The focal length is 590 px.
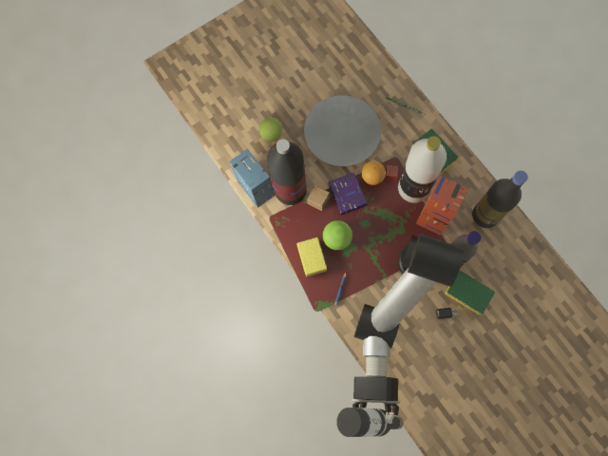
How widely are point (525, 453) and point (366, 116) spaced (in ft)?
3.212

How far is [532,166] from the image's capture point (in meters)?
2.388

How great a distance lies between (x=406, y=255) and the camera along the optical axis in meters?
1.442

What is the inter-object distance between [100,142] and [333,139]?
1.244 meters

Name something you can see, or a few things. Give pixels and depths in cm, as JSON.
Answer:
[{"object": "box", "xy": [442, 205], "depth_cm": 138.3}, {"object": "sponge", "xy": [312, 256], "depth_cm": 154.0}, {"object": "bottle", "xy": [287, 172], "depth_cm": 138.8}]

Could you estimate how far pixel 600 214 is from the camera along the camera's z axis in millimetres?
2325

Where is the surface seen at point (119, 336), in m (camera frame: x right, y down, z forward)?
(-0.703, 0.414, 2.266)

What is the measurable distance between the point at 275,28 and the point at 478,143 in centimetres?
106.9

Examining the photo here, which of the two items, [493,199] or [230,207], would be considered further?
[230,207]

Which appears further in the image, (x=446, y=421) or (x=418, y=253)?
(x=446, y=421)

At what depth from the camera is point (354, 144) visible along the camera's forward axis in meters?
1.658

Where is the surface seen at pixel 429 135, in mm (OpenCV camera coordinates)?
(351, -258, 1626)

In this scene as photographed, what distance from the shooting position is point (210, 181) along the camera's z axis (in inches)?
95.25

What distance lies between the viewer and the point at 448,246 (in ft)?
3.825

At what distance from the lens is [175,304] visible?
2291 millimetres

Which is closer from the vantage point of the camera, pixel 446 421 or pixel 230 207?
pixel 446 421

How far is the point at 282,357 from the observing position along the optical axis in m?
2.223

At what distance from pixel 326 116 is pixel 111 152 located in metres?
1.166
